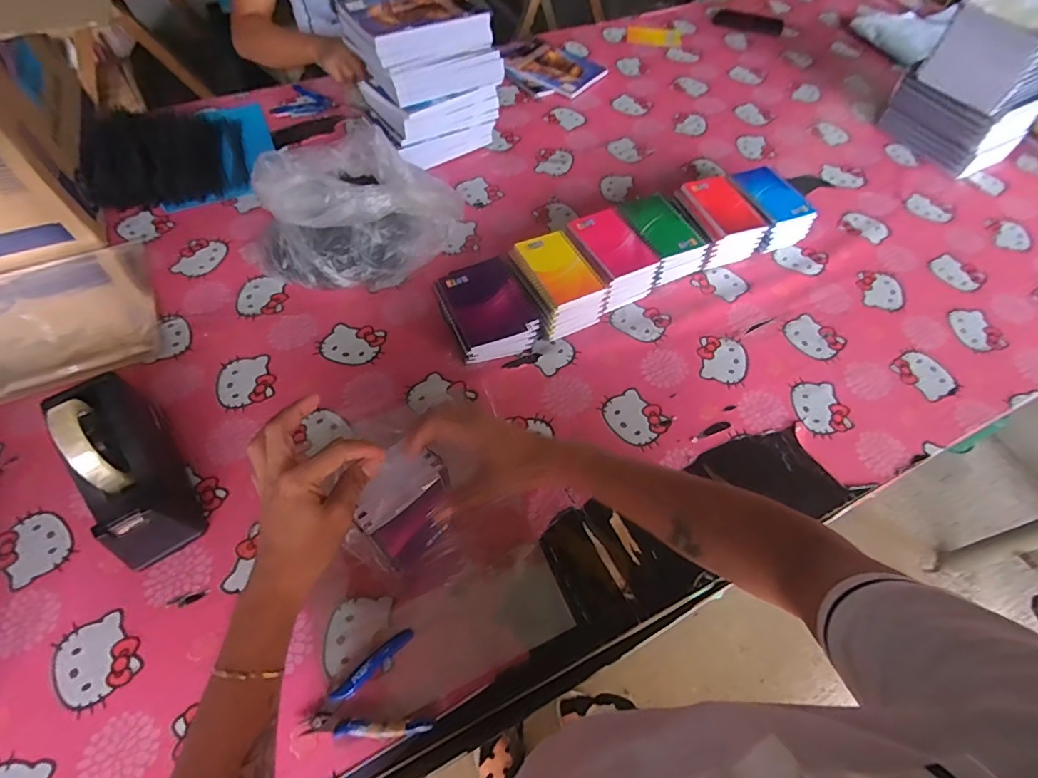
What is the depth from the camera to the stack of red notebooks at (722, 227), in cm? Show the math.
Edges: (709, 176), (742, 260)
True size across the line of sight ~ 14.7 cm
Apparent size = sqrt((742 - 709)**2 + (260 - 176)**2) = 90 px
Focal length ~ 510 px
Depth = focal length * true size / apparent size = 510 * 14.7 / 90 = 83.3 cm
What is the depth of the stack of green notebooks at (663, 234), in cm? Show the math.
Edges: (647, 196), (687, 275)
True size across the line of sight ~ 14.0 cm
Apparent size = sqrt((687 - 647)**2 + (275 - 196)**2) = 89 px
Depth = focal length * true size / apparent size = 510 * 14.0 / 89 = 80.2 cm
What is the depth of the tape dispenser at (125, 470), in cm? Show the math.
Edges: (87, 380), (165, 558)
True size across the line of sight ~ 20.8 cm
Apparent size = sqrt((165 - 87)**2 + (558 - 380)**2) = 194 px
Depth = focal length * true size / apparent size = 510 * 20.8 / 194 = 54.7 cm
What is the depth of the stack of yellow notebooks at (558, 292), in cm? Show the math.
Edges: (543, 234), (584, 329)
True size across the line of sight ~ 15.0 cm
Apparent size = sqrt((584 - 543)**2 + (329 - 234)**2) = 103 px
Depth = focal length * true size / apparent size = 510 * 15.0 / 103 = 74.3 cm
